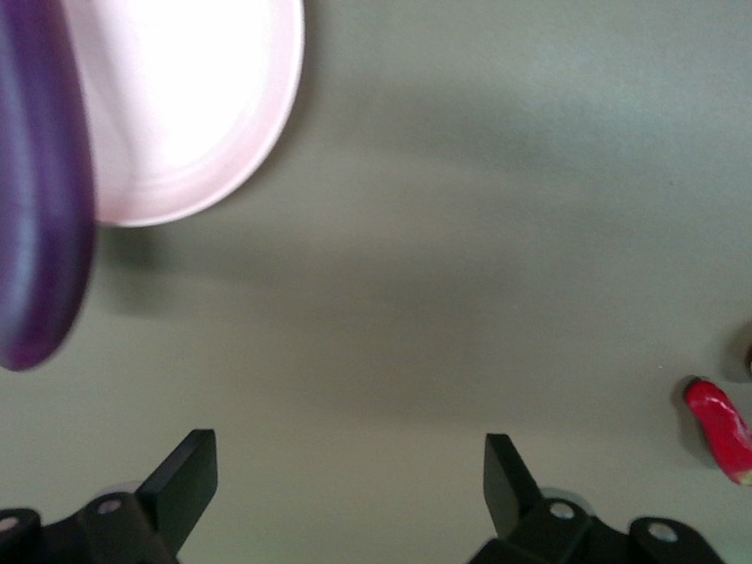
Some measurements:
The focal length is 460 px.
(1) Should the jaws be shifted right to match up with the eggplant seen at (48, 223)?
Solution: nope
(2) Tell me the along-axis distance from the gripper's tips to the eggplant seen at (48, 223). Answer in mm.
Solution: About 48 mm along the axis.
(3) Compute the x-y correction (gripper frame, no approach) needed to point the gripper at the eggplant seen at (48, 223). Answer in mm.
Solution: The in-plane displacement from the gripper axis to the eggplant seen at (48, 223) amounts to 140 mm left and 87 mm up.
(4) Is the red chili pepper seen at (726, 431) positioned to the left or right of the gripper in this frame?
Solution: It's right for the red chili pepper seen at (726, 431).
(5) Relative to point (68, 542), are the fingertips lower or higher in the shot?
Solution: The fingertips are higher in the shot.
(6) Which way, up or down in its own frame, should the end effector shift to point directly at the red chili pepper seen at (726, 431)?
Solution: For pointing at the red chili pepper seen at (726, 431), the required vertical shift in the tool frame is down.
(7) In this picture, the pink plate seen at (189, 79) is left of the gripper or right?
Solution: It's left for the pink plate seen at (189, 79).
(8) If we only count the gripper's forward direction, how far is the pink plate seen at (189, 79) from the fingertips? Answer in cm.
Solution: Around 8.3 cm to go.
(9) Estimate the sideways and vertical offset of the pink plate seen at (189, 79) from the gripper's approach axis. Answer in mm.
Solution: To center the pink plate seen at (189, 79) on the tool axis, the gripper moves 88 mm left and 163 mm up.
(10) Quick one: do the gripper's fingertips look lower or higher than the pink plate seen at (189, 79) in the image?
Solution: The gripper's fingertips are lower in the image.
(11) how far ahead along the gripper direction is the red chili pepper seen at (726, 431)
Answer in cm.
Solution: Roughly 19.5 cm ahead of the tips.
